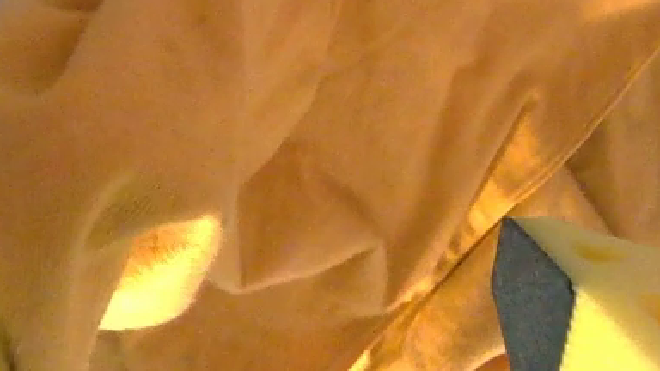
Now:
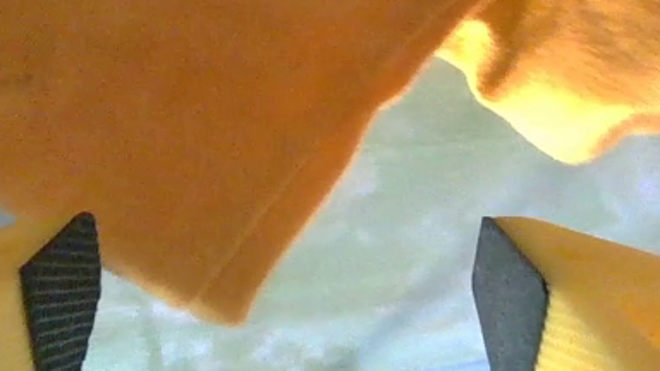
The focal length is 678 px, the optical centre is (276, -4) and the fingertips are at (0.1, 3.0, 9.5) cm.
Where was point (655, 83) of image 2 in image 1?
out of view
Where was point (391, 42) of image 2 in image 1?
[333, 358]
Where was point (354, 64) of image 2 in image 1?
[318, 368]
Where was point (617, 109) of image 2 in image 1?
out of view
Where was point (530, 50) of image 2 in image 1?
[386, 366]
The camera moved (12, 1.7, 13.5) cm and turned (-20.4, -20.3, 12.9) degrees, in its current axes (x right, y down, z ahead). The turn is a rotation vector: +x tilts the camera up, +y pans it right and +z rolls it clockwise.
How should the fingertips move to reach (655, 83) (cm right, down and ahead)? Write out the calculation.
Same point in image 1: out of view, so can't triangulate
Estimated depth ≈ 11.3 cm
Right of the camera = (x − centre x) × depth ÷ focal length = (655 − 276) × 11.3 ÷ 678 = 6.3 cm
Down from the camera = (y − centre y) × depth ÷ focal length = (83 − (-4)) × 11.3 ÷ 678 = 1.4 cm
Offset = (right, down, depth) − fingertips = (6.3, 1.4, 11.3) − (0.1, 3.0, 9.5) = (6.2, -1.6, 1.8) cm
Between the fingers? no
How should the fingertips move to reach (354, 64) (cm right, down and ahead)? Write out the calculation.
Same point in image 1: (318, 368)
Lens distortion: small
Without the rotation = (318, 368) rotated by (20.4, 20.3, -12.9) degrees = (613, 72)
Parallax in x = 613 − 354 = 259 px
Pixels from centre = 613 − 276 = 337 px
Depth = (focal length × move right − pixels from centre × move ahead) ÷ parallax = (678 × 12 − 337 × 13.5) ÷ 259 = (8136 − 4549.5) ÷ 259 = 3586.5 ÷ 259 = 13.8 cm
Right of the camera = (x − centre x) × depth ÷ focal length = (354 − 276) × 13.8 ÷ 678 = 1.6 cm
Down from the camera = (y − centre y) × depth ÷ focal length = (64 − (-4)) × 13.8 ÷ 678 = 1.4 cm
Offset = (right, down, depth) − fingertips = (1.6, 1.4, 13.8) − (0.1, 3.0, 9.5) = (1.5, -1.6, 4.3) cm
Between the fingers? no
